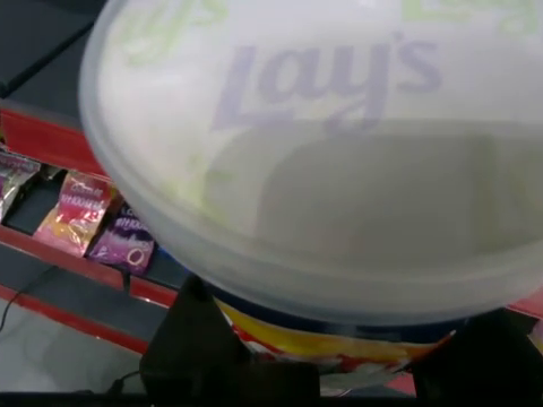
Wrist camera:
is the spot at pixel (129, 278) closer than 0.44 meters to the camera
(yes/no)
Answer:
No
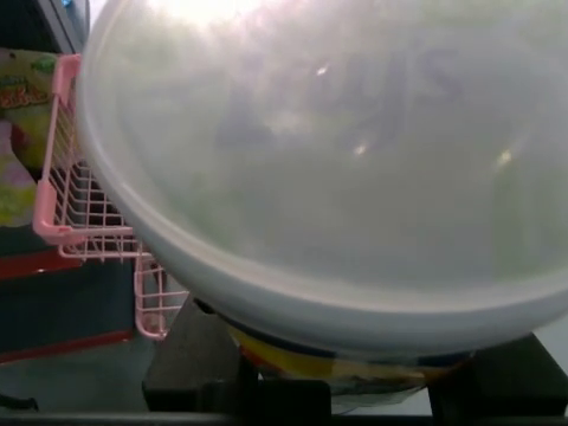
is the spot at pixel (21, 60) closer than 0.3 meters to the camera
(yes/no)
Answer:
No
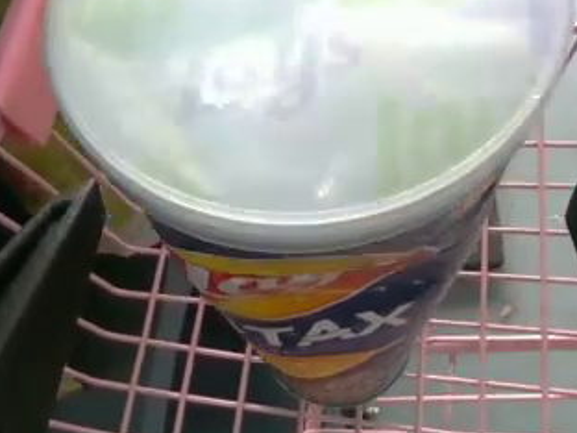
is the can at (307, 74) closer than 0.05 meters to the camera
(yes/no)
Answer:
No
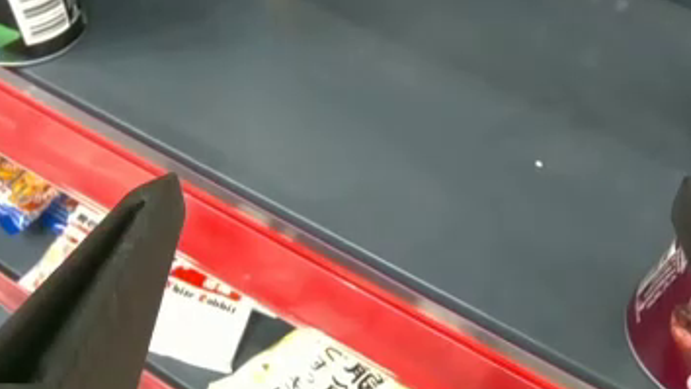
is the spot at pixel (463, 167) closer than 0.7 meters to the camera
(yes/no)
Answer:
Yes
